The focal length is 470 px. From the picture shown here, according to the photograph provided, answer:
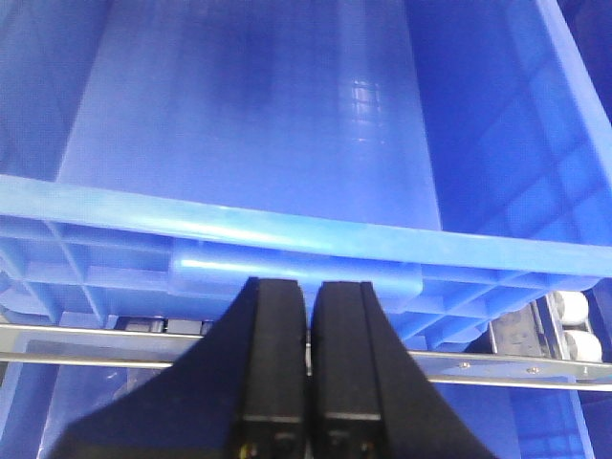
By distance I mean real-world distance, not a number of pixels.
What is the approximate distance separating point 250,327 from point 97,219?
94 millimetres

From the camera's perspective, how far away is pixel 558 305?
0.375 meters

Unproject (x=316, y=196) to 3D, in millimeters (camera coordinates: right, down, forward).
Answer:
(17, -10, 380)

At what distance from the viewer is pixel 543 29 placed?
295mm

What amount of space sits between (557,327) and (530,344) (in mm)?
31

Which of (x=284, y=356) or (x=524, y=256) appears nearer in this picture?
(x=284, y=356)

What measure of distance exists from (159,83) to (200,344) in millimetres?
355

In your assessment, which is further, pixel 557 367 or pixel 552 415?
pixel 552 415

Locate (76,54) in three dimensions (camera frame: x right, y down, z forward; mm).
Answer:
(-162, -114, 352)

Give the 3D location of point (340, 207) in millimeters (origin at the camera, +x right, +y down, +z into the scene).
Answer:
(37, 0, 380)

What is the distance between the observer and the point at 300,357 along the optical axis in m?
0.089

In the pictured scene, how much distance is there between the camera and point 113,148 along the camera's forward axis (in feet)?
1.179

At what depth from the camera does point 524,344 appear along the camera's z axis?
13.65 inches

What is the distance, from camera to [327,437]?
0.249ft

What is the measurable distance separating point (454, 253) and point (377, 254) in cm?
3.3

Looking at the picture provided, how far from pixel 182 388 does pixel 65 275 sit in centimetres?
17.5

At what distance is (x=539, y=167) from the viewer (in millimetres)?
283

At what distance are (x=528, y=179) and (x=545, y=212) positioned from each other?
2.7 cm

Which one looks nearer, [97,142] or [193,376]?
[193,376]

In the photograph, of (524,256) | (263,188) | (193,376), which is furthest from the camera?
(263,188)

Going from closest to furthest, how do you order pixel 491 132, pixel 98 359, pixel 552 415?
pixel 98 359, pixel 491 132, pixel 552 415

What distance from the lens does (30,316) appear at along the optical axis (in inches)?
11.23

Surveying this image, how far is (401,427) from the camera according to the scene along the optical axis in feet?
0.234
